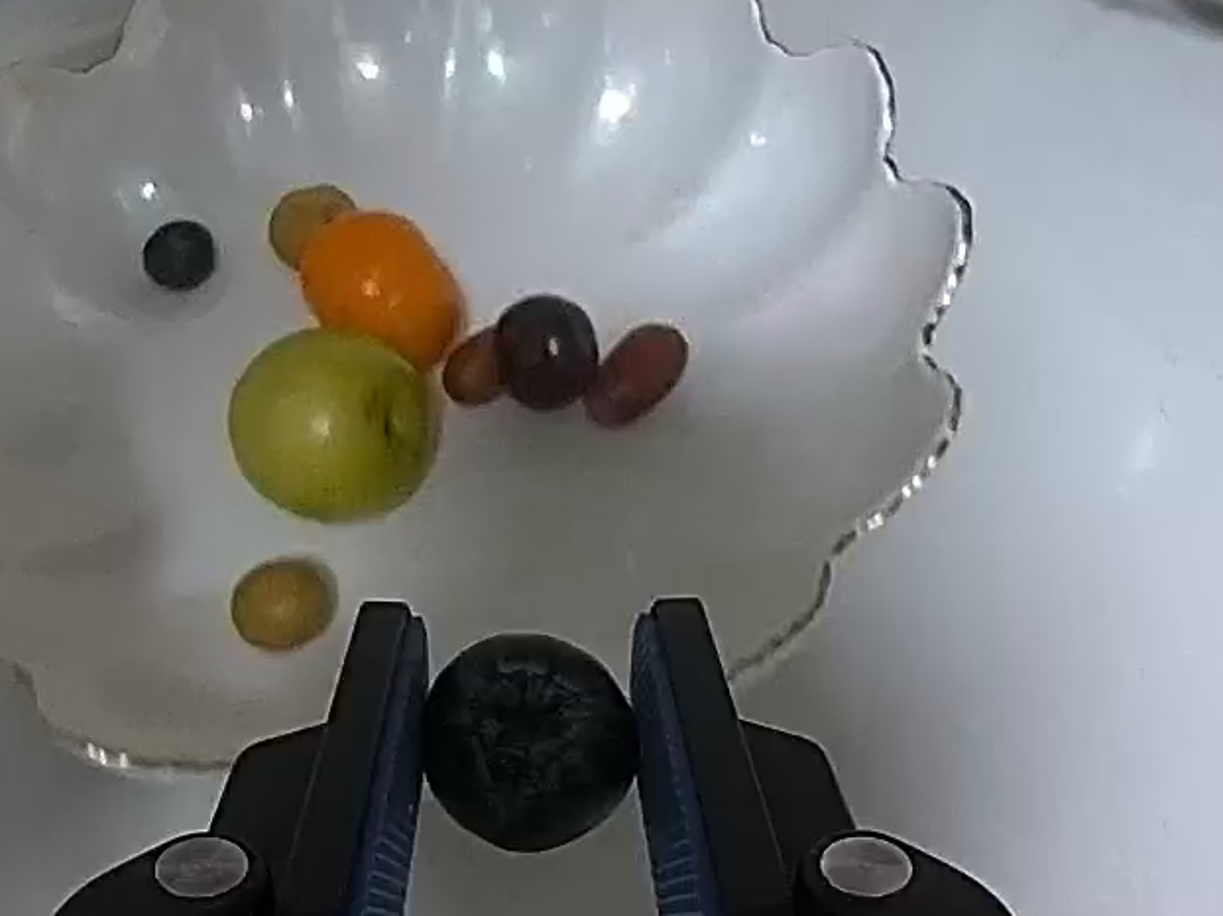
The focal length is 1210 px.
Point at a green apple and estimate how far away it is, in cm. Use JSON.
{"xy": [329, 417], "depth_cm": 27.4}
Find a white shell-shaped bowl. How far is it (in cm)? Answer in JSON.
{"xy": [612, 142], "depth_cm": 37.3}
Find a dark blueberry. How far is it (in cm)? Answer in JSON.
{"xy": [525, 720], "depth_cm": 11.3}
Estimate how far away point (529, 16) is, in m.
0.378
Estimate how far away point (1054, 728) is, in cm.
25.5
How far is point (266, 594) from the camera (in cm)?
26.9
